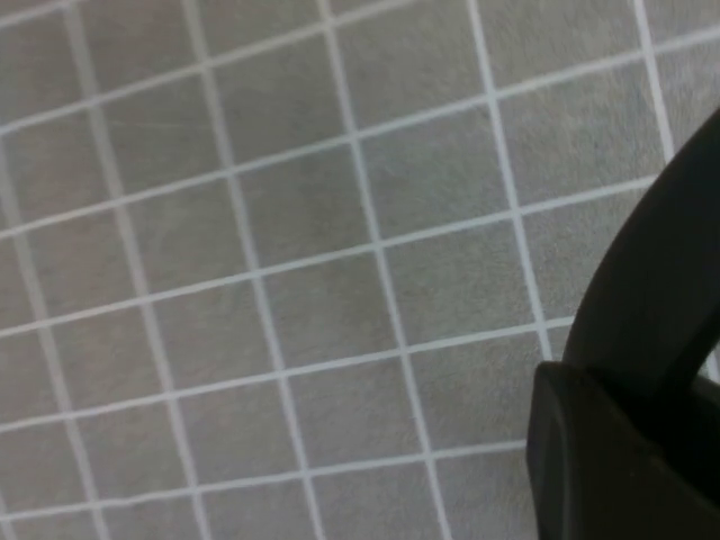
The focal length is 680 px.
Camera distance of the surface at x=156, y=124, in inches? 10.2
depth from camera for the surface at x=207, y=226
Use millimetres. 257
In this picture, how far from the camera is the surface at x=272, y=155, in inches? 9.7
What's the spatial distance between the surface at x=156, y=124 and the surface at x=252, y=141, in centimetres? 3.9
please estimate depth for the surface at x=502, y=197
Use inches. 8.9
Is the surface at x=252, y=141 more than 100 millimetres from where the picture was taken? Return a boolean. True
